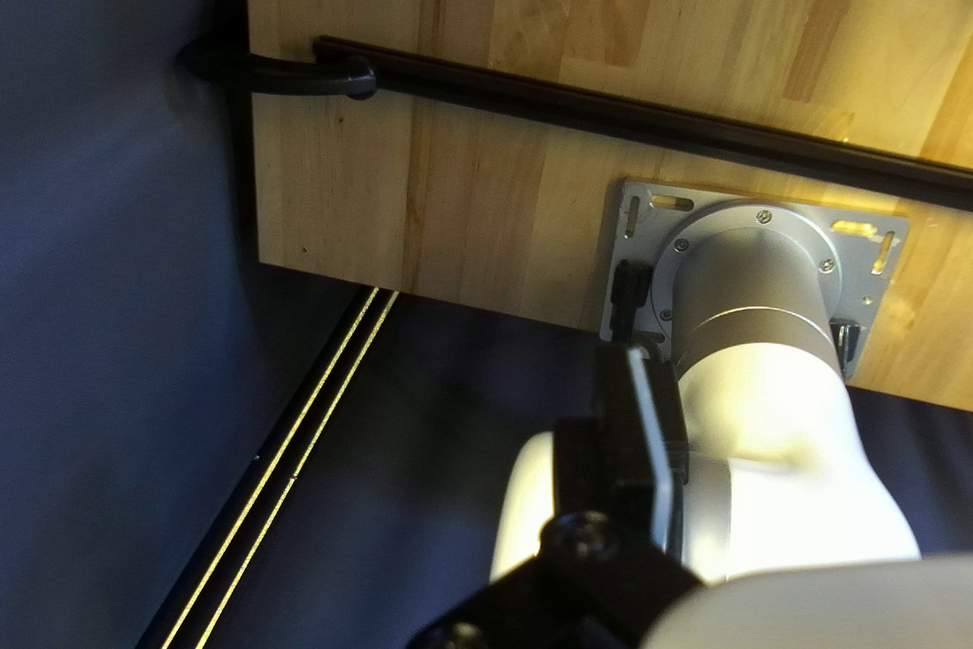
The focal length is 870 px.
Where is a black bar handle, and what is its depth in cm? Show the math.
Pixel: (226, 65)
Opposite edges: (178, 56), (377, 84)
Size in pixels = √((377 - 178)² + (84 - 56)²) = 201 px
Real size ≈ 12.0 cm
Distance from the camera = focal length · real size / size in pixels = 870 · 12.0 / 201 = 51.9 cm
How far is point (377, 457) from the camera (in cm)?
85.4
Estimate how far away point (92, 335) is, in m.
0.492
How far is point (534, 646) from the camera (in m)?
0.096
